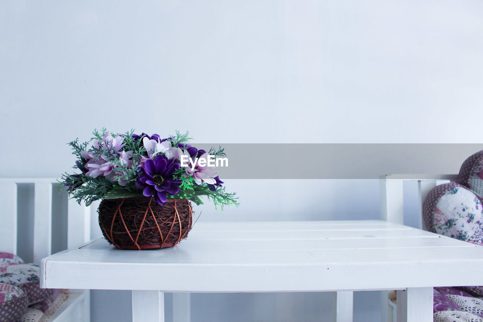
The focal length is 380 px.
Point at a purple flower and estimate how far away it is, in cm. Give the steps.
Pixel: (159, 178)
Endpoints: (154, 201), (163, 154)
Size in the image = sqrt((163 - 154)^2 + (201 - 154)^2) = 48 px
True size: about 7.9 cm
Distance = focal length * true size / size in the image = 380 * 7.9 / 48 = 62.5 cm
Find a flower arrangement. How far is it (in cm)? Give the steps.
Pixel: (143, 169)
Endpoints: (65, 173), (234, 194)
Size in the image = sqrt((234 - 65)^2 + (194 - 173)^2) = 170 px
True size: about 29.6 cm
Distance = focal length * true size / size in the image = 380 * 29.6 / 170 = 66.2 cm
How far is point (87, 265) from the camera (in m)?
0.604
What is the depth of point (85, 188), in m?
0.672
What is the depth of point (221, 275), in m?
0.602
